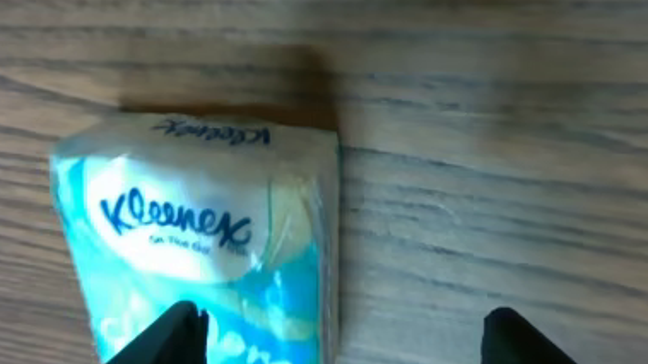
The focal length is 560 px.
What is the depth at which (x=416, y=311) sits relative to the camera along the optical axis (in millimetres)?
141

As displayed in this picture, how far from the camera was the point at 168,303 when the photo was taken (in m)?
0.11

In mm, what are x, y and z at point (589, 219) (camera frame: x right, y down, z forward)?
(58, 8, 118)

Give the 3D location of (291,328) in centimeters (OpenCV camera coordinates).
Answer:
(-0.6, 2.8, 11.2)

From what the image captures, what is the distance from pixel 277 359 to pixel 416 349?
47 millimetres

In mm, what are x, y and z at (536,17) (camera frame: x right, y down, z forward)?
(40, -31, 99)

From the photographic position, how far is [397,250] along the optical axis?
133 mm

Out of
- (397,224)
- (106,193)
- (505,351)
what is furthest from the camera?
(397,224)

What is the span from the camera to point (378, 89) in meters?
0.11

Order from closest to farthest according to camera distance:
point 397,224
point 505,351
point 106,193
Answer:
point 505,351, point 106,193, point 397,224

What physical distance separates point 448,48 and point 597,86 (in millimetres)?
30

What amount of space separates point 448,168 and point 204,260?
54 millimetres

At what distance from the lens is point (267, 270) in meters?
0.10

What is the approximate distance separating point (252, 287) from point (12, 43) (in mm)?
79

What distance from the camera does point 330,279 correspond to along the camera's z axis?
0.12 meters

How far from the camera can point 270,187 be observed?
0.10m

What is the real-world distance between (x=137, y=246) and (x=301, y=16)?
0.179 ft

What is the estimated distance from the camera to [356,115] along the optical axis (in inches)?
4.62

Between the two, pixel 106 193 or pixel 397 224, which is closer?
pixel 106 193

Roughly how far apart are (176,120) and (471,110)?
0.06 meters

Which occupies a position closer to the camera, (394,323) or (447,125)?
(447,125)

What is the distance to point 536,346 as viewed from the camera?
0.08m
